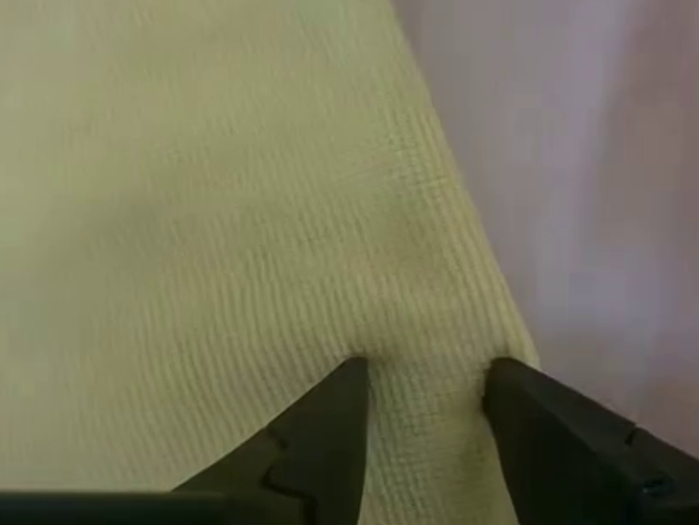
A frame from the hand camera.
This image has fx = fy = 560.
<question>Under 0.052 m from the camera, the surface at (461, 167)? (yes/no)</question>
<answer>No.</answer>
<question>How far away does the surface at (439, 301) sit from the point where this was shot, in meters? Roughly is fine.</question>
<answer>The surface at (439, 301) sits about 0.10 m away.</answer>
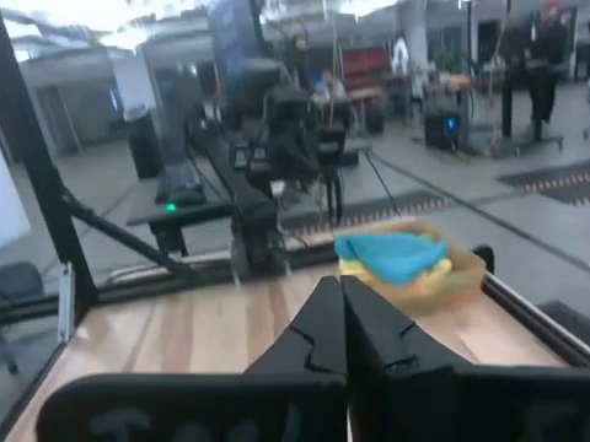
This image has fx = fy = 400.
<question>Under 1.2 m from the camera, the surface at (279, 129)? (yes/no)</question>
<answer>Yes.</answer>
<question>How far away does the surface at (505, 59) sit from the point where this was shot, in meters? Roughly is fine.</question>
<answer>The surface at (505, 59) sits about 4.33 m away.</answer>
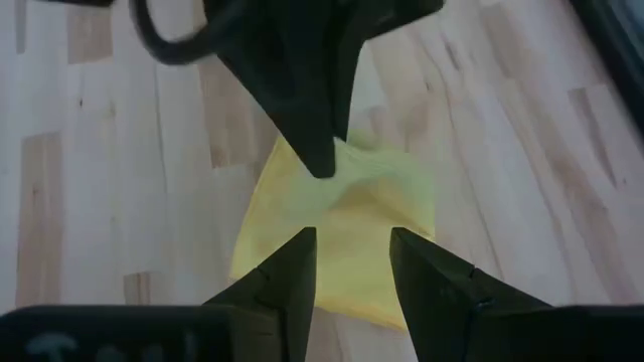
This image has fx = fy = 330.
<question>Under 0.19 m from the camera, the surface at (122, 165)? (yes/no)</question>
<answer>No.</answer>
<question>How far away does the surface at (418, 221) sit from the point where this was shot, in meters? Roughly is fine.</question>
<answer>The surface at (418, 221) sits about 0.28 m away.</answer>
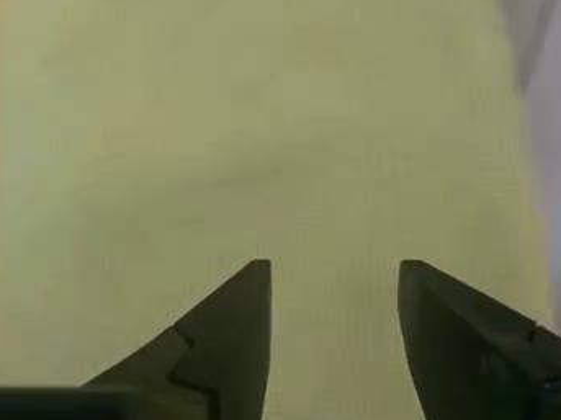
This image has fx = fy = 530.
<question>Under 0.3 m from the camera, the surface at (421, 74)? (yes/no)</question>
<answer>Yes.</answer>
<question>How far away does the surface at (354, 134) sit from the point where this was shot, in meters? Roughly is fine.</question>
<answer>The surface at (354, 134) sits about 0.15 m away.</answer>
